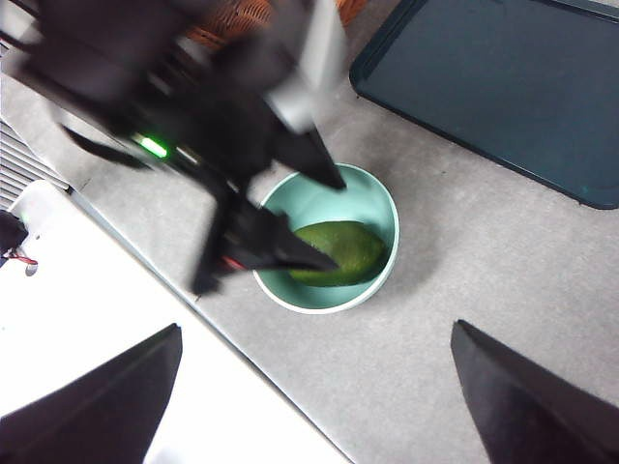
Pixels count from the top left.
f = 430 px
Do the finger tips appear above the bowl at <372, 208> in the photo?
no
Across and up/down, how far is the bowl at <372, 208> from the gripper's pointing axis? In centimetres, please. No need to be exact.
right: 5 centimetres; down: 4 centimetres
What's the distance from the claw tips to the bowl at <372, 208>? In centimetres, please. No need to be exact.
25 centimetres
